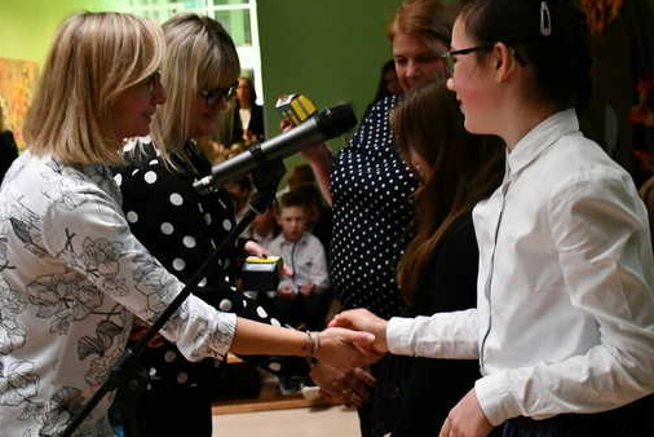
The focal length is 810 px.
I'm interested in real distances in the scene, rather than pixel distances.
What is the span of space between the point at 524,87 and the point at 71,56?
72cm

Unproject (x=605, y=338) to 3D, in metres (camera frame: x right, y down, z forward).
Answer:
(0.34, 0.15, 0.99)

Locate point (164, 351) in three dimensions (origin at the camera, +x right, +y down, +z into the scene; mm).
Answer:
(-324, 264, 1624)

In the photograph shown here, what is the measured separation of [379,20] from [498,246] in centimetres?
311

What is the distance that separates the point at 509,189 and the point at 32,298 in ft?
2.44

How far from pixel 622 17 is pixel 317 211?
6.86 ft

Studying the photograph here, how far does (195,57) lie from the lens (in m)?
1.60

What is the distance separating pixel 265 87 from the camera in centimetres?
409

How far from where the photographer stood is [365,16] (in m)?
4.07

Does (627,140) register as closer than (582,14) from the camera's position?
No

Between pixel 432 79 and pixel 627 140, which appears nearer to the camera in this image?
pixel 432 79

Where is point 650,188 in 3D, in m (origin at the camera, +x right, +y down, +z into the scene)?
(0.90, -0.08, 2.23)

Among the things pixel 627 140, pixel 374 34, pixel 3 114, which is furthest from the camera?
pixel 3 114

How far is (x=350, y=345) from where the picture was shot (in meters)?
1.53

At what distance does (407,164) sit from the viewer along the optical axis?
5.58 ft

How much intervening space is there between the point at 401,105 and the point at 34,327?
30.3 inches

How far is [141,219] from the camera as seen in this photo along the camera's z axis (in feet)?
5.19

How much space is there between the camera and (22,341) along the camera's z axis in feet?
4.11

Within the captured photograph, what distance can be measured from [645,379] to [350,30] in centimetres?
332

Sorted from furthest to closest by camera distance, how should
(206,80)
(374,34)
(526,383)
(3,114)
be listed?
(3,114) → (374,34) → (206,80) → (526,383)

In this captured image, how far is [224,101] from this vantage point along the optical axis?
1.68 m

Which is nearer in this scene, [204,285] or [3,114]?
[204,285]

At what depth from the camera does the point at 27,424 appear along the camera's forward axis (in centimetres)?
125
